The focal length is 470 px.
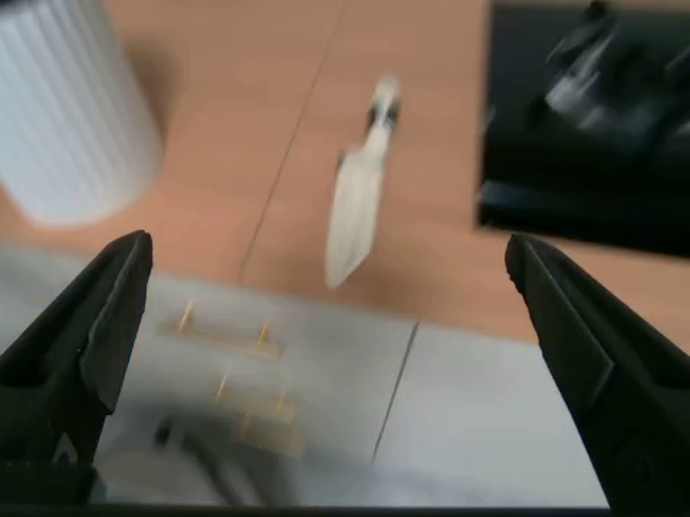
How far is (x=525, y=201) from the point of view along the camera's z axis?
46.7 cm

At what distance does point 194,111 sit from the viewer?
52.3 cm

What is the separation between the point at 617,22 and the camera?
0.61m

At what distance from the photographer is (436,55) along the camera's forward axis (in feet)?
1.94

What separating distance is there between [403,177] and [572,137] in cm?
18.7

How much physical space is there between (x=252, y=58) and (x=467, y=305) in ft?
1.32

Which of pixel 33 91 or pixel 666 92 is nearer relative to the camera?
pixel 33 91

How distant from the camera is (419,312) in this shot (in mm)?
403

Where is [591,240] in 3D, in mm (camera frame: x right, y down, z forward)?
(221, -16, 446)

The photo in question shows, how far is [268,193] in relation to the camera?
0.46 meters

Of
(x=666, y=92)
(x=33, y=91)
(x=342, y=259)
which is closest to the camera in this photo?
(x=33, y=91)

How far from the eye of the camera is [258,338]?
526 millimetres

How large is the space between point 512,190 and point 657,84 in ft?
0.77

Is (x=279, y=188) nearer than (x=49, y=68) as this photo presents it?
No

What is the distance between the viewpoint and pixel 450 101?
1.781 feet

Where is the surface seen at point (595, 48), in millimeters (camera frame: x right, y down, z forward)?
(296, -250, 584)

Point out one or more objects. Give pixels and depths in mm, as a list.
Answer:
- knife (361, 194): 448 mm
- holder (29, 106): 310 mm

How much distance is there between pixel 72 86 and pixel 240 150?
0.617 feet
